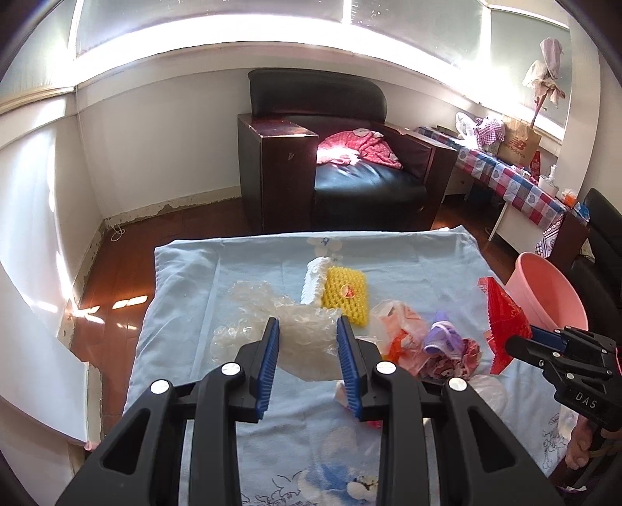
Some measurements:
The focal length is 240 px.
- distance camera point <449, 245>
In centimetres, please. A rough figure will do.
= 37
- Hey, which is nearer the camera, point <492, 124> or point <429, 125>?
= point <492, 124>
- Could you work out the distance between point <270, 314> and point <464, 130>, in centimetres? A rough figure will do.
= 201
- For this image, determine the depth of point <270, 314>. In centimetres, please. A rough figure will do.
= 14
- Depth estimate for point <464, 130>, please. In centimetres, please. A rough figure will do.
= 134
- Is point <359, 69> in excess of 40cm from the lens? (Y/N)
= Y
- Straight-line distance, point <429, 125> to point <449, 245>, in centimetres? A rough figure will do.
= 180
